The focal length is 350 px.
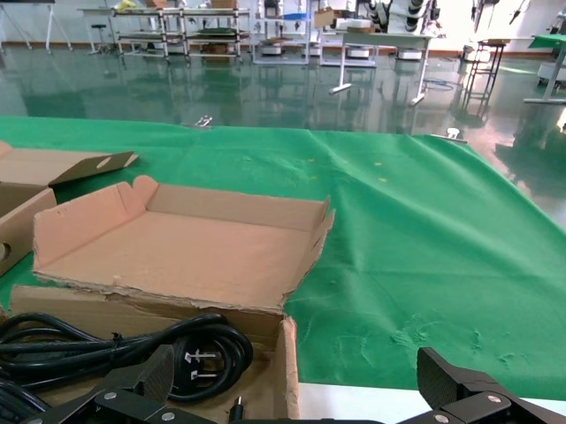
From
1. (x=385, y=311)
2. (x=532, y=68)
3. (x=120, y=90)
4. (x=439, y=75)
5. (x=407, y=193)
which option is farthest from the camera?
(x=532, y=68)

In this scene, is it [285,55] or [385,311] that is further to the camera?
[285,55]

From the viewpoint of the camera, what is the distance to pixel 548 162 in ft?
6.839

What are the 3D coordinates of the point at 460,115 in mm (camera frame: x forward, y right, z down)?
(2798, 1428, -801)

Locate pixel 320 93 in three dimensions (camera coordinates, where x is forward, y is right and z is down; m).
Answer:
(3.317, 0.343, -1.155)

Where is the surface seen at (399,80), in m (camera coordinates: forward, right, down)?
(3.585, 1.191, -1.382)

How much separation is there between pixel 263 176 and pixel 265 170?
0.060ft

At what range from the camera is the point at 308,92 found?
3.351 metres

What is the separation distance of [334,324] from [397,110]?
290.2cm

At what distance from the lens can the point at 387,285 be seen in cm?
33.8

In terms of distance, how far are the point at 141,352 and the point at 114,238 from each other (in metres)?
0.171

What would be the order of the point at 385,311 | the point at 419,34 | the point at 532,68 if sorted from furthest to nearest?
the point at 532,68
the point at 419,34
the point at 385,311

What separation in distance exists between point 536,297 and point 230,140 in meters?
0.532

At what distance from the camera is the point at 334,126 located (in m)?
2.639

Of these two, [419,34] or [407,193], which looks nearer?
[407,193]

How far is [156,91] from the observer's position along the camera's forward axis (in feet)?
11.400

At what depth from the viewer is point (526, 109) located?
2925mm

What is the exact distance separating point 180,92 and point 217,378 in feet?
11.797

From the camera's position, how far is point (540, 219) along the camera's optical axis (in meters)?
0.432

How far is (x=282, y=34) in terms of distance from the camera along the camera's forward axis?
14.289 feet

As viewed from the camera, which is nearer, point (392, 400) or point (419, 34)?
point (392, 400)

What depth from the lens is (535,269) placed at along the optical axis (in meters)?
0.354

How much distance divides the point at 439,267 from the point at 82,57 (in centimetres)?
565.6
